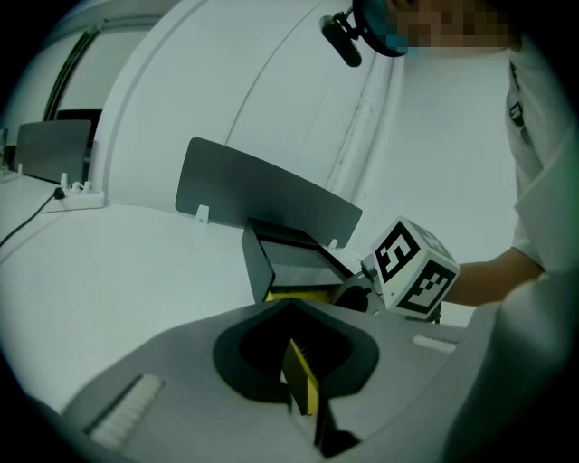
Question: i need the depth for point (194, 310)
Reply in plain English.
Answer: Point (194, 310) appears at a camera distance of 0.151 m.

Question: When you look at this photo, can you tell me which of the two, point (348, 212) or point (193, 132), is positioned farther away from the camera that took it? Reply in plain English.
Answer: Measured from the camera, the farther of point (348, 212) and point (193, 132) is point (348, 212).

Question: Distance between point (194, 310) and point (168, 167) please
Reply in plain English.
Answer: The distance from point (194, 310) to point (168, 167) is 0.516 m.

